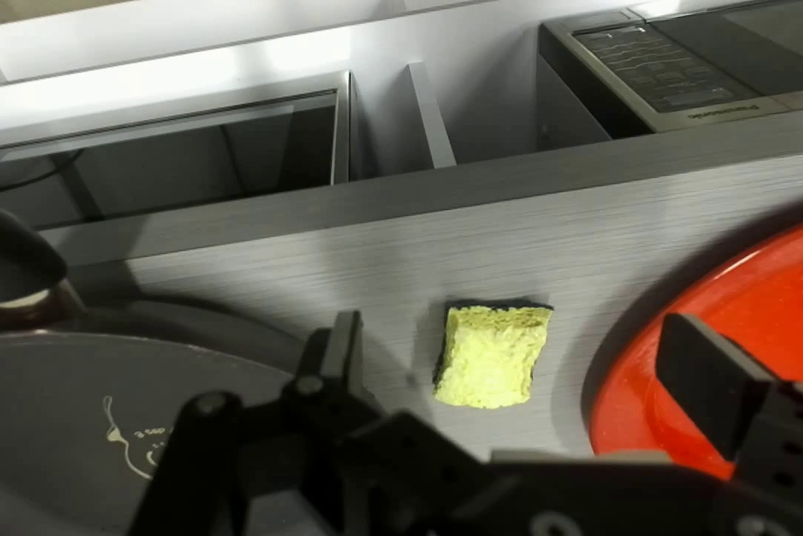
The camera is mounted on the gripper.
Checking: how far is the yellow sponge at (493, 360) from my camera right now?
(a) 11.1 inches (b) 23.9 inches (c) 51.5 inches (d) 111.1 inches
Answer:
a
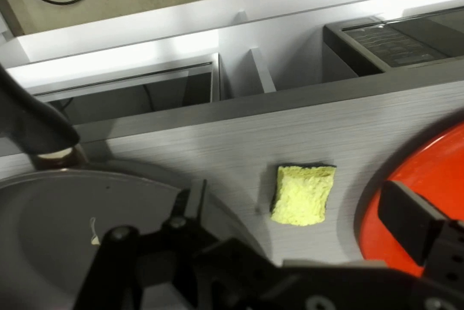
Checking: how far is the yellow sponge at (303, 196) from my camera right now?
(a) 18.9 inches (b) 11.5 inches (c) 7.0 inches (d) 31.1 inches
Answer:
b
